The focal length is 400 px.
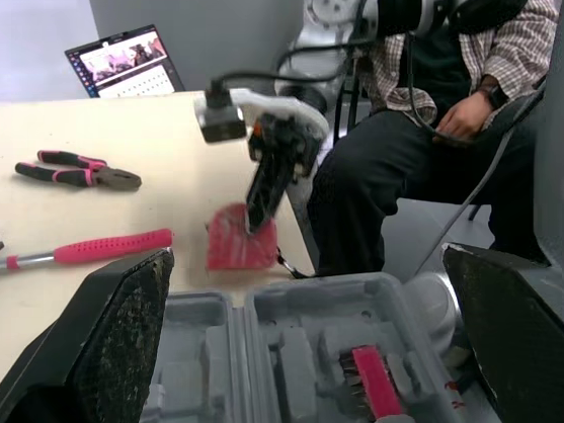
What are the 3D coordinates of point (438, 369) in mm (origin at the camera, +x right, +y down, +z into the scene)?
(96, 97, 244)

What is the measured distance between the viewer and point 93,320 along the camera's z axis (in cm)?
6.2

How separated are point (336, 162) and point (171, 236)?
55.9cm

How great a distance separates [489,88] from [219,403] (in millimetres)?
949

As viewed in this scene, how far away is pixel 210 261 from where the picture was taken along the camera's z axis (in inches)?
12.70

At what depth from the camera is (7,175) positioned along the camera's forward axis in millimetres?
450

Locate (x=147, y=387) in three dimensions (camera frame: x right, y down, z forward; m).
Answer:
(-0.027, 0.036, 0.080)

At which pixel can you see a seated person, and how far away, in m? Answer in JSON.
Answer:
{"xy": [453, 98], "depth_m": 0.967}

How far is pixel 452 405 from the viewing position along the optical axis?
226mm

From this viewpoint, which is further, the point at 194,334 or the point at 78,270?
the point at 78,270

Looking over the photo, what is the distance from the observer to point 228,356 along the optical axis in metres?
0.246

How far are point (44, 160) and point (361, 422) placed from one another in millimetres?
443

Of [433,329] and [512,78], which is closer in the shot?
[433,329]

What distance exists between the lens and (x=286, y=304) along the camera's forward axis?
0.947 ft

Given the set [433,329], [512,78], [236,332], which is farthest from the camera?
[512,78]

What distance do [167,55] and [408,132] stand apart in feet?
2.054

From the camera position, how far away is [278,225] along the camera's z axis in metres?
0.373

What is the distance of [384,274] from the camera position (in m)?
0.303
